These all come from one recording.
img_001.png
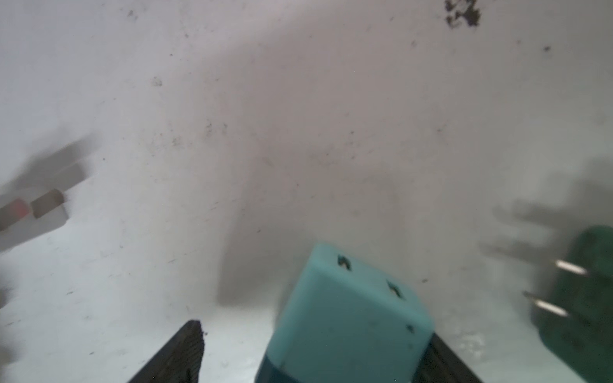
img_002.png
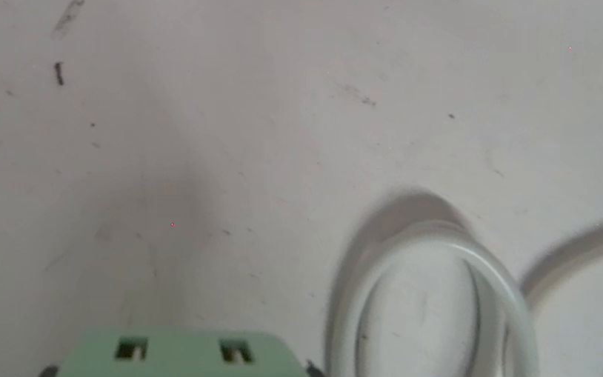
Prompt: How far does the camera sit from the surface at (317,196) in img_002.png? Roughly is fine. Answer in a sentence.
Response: The surface at (317,196) in img_002.png has a depth from the camera of 0.15 metres.

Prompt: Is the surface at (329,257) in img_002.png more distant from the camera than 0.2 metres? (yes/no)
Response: No.

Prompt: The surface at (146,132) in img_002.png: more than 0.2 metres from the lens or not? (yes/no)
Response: No.

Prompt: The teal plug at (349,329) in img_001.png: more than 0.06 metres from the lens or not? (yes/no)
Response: Yes.

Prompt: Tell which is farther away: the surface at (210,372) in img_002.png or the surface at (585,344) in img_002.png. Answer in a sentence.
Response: Comparing the surface at (585,344) in img_002.png and the surface at (210,372) in img_002.png, the more distant object is the surface at (585,344) in img_002.png.

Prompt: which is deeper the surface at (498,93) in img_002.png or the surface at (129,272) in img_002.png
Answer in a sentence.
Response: Between the surface at (498,93) in img_002.png and the surface at (129,272) in img_002.png, the greater distance from the camera belongs to the surface at (498,93) in img_002.png.

